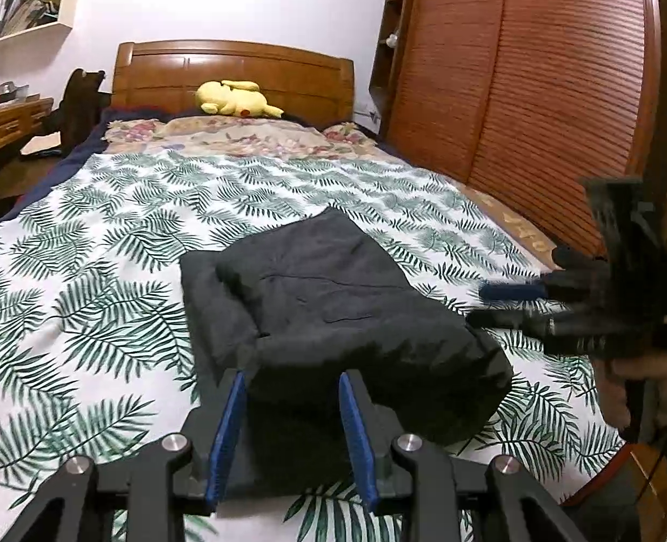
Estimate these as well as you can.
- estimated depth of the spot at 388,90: 170.6 centimeters
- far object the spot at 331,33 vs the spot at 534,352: the spot at 331,33
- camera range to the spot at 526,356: 40.2 centimeters
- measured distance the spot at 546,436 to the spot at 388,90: 187.4 centimeters
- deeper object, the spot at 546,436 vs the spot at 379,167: the spot at 379,167
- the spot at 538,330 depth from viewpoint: 16.8 centimeters
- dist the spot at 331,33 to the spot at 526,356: 215.7 centimeters
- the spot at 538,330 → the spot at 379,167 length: 108.4 centimeters
